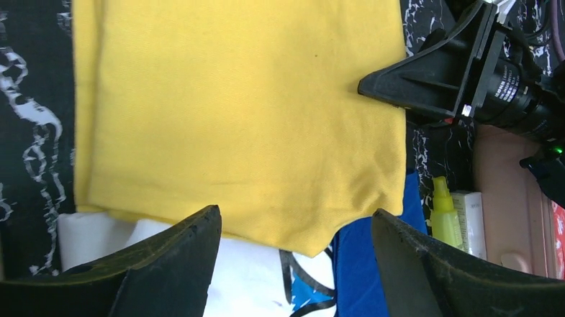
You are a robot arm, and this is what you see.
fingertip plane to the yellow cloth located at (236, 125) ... 11.5 cm
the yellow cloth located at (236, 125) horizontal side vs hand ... Left
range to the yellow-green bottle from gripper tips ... 29.0 cm
